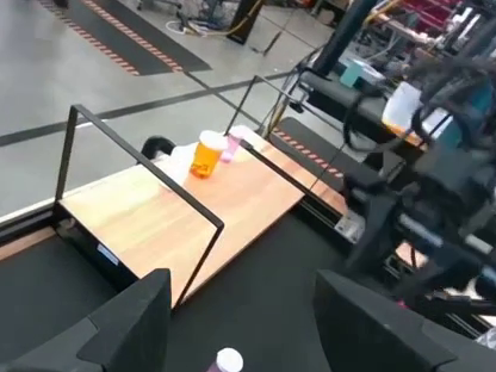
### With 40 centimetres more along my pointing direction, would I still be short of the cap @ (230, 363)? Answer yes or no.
No

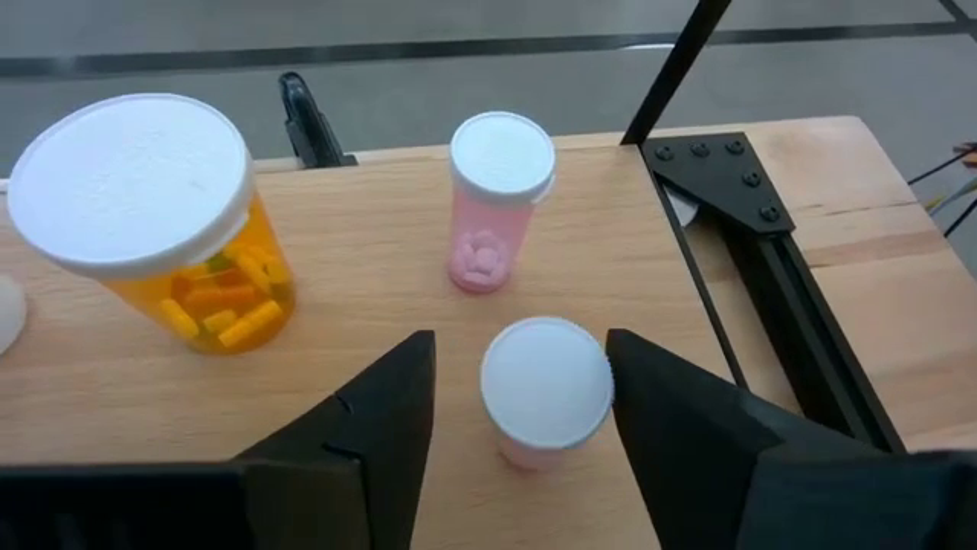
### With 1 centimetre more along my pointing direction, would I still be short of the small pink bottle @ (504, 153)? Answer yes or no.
Yes

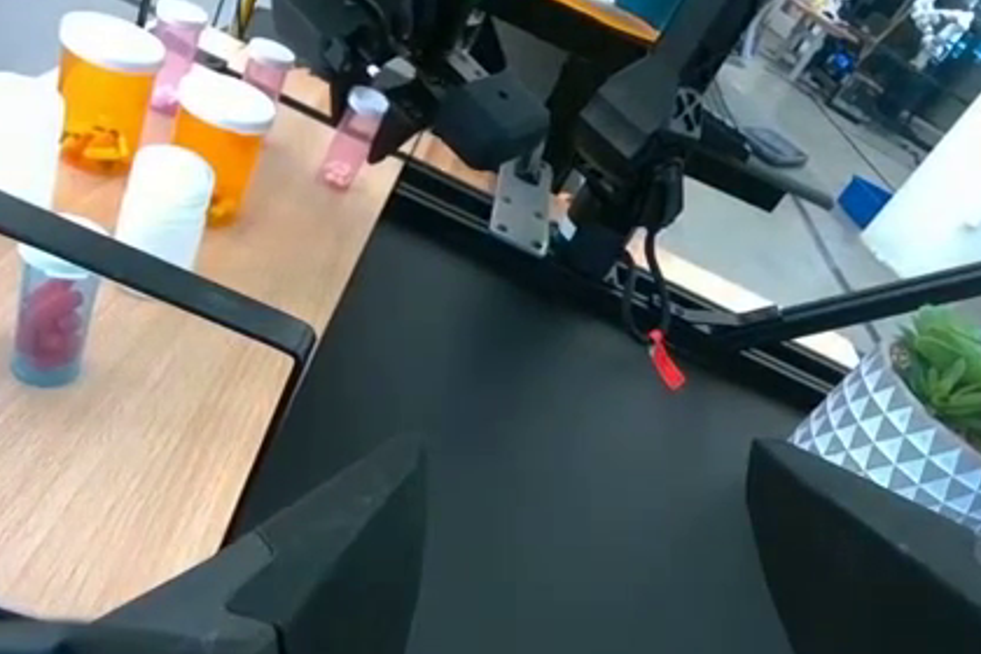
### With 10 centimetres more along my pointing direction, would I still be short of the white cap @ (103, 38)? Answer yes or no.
Yes

